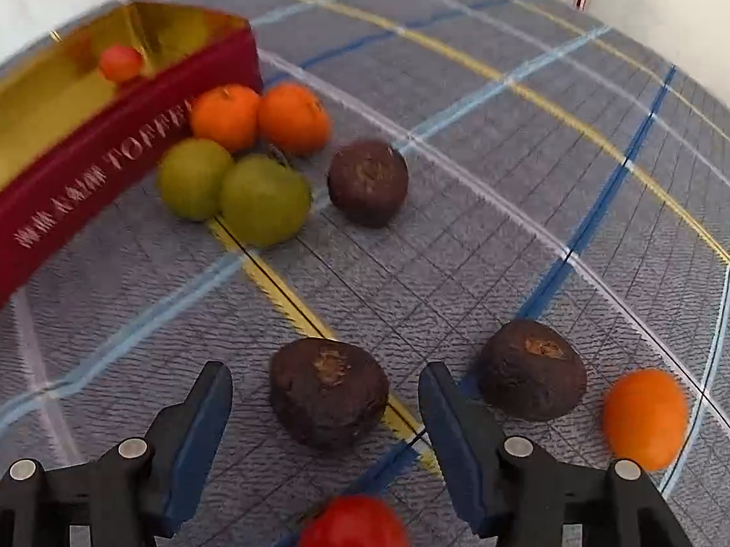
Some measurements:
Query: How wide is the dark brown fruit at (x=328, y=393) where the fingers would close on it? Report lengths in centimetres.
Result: approx. 3.6 cm
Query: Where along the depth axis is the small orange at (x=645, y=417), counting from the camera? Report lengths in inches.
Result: approx. 3.8 in
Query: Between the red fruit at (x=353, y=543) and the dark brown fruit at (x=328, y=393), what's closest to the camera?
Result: the red fruit
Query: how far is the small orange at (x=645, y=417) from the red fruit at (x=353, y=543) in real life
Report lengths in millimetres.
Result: approx. 105 mm
